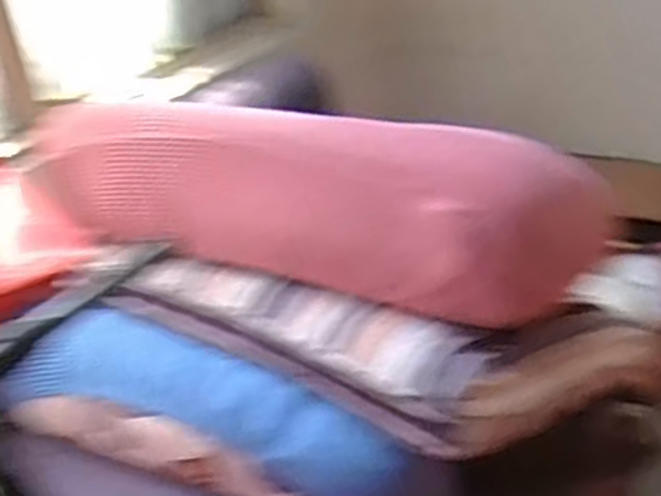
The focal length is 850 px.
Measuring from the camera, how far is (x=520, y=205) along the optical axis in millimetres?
855

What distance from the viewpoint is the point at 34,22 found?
1997 millimetres

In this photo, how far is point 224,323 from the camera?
1.06 metres

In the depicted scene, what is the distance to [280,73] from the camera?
214.2cm

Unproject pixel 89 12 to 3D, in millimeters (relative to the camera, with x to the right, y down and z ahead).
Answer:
(-573, -559, 2049)

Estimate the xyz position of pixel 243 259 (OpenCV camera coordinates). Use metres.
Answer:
(-0.109, 0.015, 1.070)

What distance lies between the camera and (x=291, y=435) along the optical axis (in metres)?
1.01

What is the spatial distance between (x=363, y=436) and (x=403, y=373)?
12.0 centimetres

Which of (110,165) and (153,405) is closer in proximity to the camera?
(153,405)

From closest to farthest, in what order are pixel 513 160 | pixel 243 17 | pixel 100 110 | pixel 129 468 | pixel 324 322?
pixel 513 160 → pixel 324 322 → pixel 129 468 → pixel 100 110 → pixel 243 17

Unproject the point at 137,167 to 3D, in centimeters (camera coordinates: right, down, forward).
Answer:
(-26.4, -10.9, 117.6)

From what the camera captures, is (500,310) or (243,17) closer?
(500,310)

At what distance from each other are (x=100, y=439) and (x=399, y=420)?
43.1cm

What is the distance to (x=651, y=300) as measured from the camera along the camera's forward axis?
1.93 m

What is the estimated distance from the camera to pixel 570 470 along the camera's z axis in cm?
124.2

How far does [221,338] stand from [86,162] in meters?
0.35

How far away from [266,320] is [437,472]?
0.931 ft

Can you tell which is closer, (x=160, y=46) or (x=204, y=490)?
(x=204, y=490)

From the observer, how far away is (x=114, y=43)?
209.7 cm

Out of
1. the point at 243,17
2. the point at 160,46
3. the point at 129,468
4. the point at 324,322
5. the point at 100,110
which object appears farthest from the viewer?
the point at 243,17

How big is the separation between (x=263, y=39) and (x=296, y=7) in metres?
0.13

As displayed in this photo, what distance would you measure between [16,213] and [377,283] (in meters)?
0.82

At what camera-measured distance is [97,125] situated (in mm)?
1229
